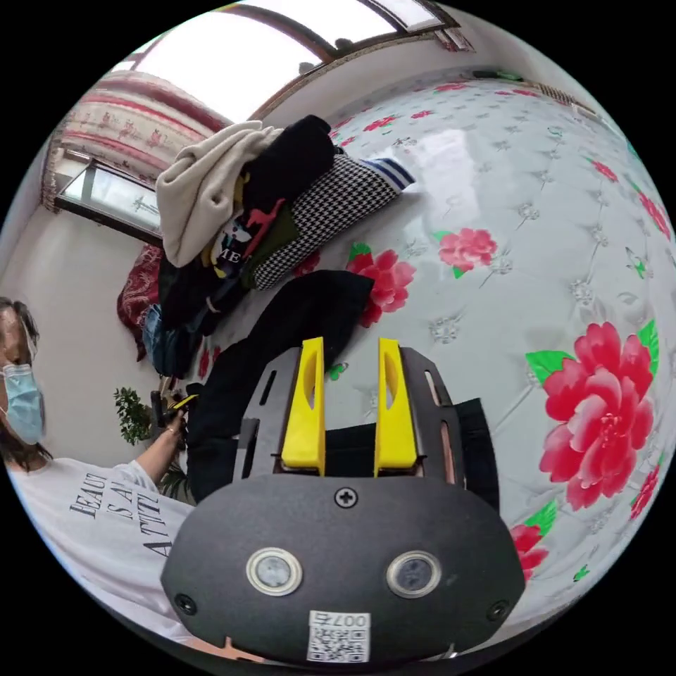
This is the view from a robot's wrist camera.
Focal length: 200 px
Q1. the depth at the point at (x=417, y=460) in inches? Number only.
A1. 2.3

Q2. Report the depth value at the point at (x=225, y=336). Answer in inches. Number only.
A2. 21.9

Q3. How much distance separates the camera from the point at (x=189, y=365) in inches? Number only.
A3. 31.6

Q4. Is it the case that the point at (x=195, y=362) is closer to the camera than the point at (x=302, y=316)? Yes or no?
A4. No.

